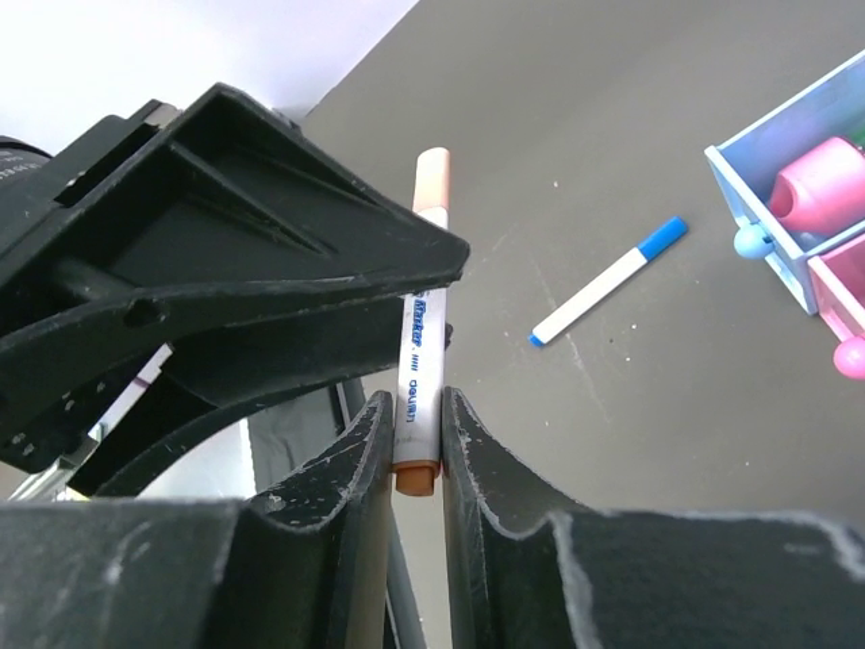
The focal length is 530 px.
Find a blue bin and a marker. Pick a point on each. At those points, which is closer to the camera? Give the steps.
Blue bin: at (827, 108), depth ≈ 25.4 cm
Marker: at (673, 229), depth ≈ 33.0 cm
Depths: 25.4 < 33.0
Closer to the camera: blue bin
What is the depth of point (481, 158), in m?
0.46
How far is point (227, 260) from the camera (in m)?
0.13
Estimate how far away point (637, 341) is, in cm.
33.4
